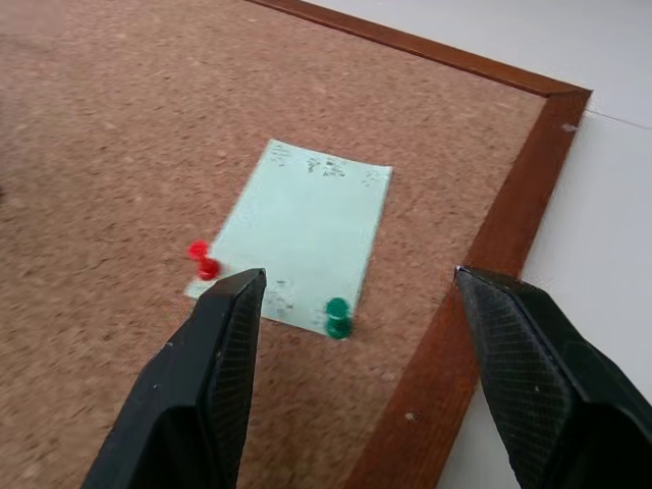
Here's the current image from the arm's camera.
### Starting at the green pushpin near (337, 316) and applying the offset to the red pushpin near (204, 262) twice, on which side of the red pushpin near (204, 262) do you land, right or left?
left

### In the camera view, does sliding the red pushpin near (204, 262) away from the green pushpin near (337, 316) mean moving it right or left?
left

